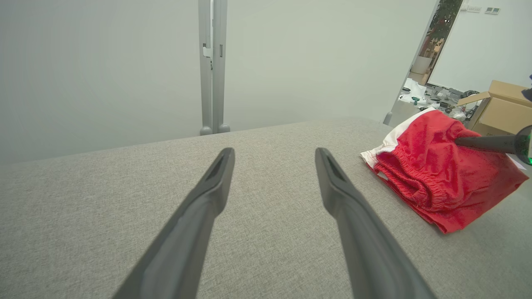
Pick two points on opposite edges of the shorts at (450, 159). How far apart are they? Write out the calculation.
Real span ≈ 14.9 cm
Edge pixels: (407, 205), (476, 132)
Span in pixels = √((476 - 407)² + (205 - 132)²) = 100 px
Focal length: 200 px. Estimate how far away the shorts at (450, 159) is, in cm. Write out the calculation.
Distance from the camera = focal length × real span / span in pixels = 200 × 14.9 / 100 = 29.8 cm
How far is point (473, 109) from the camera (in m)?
1.877
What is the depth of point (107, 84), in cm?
50.8
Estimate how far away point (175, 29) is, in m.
0.528
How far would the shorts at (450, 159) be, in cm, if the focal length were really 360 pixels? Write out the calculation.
Distance from the camera = focal length × real span / span in pixels = 360 × 14.9 / 100 = 53.6 cm
